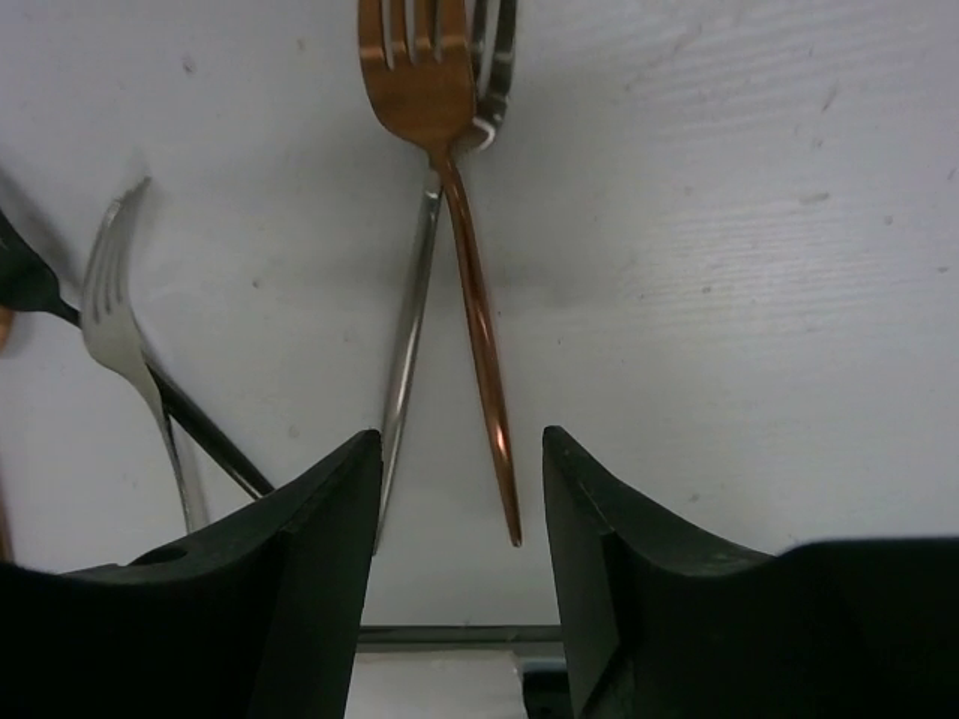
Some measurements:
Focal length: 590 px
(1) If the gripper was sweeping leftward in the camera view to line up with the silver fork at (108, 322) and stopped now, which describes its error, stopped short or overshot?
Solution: stopped short
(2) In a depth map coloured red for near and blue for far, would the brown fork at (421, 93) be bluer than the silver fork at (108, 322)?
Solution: no
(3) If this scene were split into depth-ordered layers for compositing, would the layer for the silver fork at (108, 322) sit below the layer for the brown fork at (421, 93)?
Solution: yes
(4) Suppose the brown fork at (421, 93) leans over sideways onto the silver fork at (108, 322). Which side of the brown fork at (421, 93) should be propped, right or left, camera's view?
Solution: left
